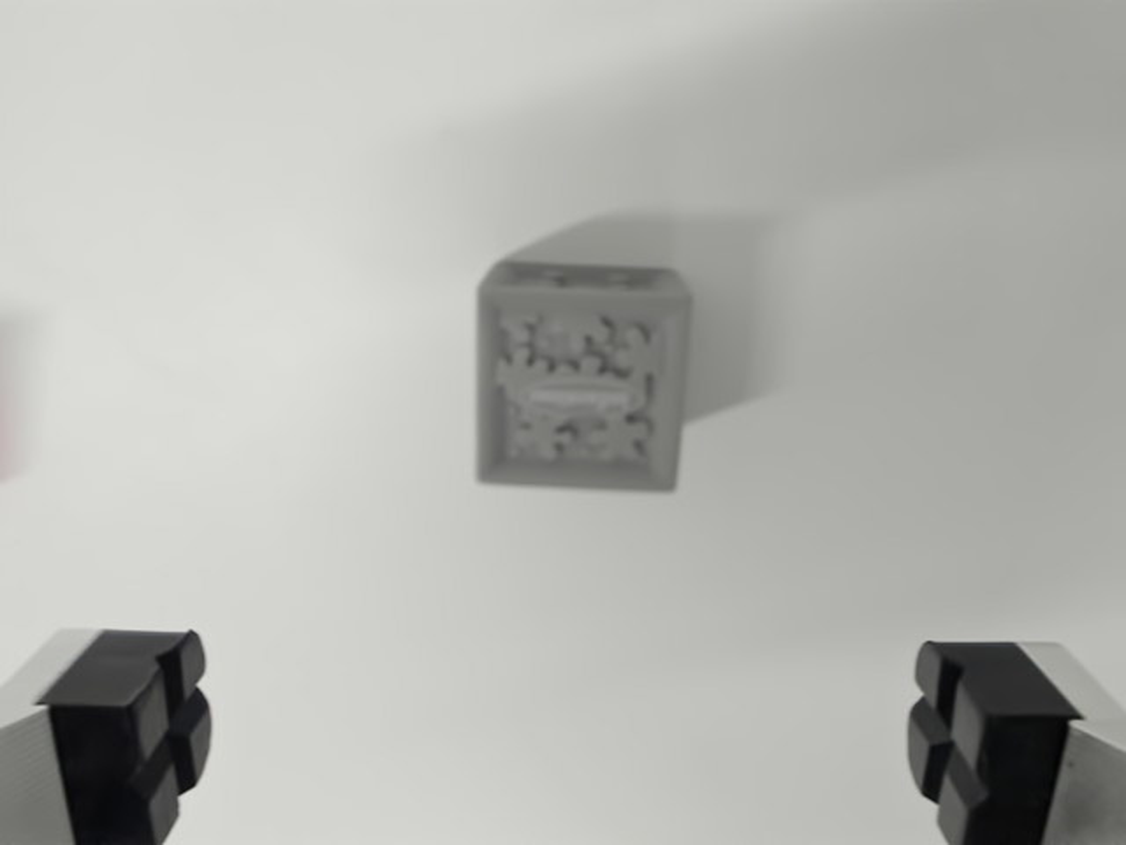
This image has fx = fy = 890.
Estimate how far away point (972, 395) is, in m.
0.285
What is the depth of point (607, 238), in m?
0.271
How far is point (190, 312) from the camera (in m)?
0.279
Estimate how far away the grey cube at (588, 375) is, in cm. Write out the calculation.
Actual span: about 5.3 cm
Edges: (479, 371), (683, 380)
Apparent span = sqrt((683 - 479)^2 + (380 - 371)^2) = 204 px
Depth = focal length * actual span / apparent span = 890 * 5.3 / 204 = 23.1 cm
